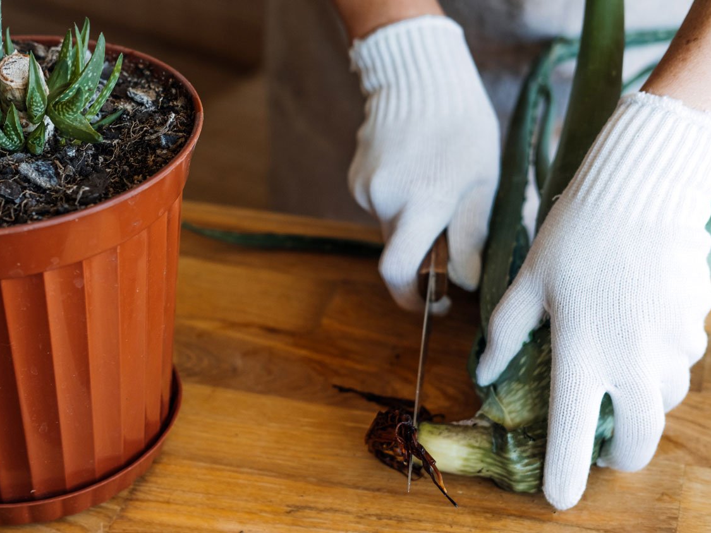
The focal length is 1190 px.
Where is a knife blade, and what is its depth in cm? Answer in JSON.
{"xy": [430, 296], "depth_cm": 68.7}
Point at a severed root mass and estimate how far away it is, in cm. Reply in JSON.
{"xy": [401, 446], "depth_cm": 60.9}
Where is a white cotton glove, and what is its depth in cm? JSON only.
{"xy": [619, 286], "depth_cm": 59.7}
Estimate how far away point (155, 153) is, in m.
0.552
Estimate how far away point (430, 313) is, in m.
0.718
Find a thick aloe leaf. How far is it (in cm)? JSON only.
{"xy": [83, 83], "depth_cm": 54.1}
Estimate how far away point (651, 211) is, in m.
0.600
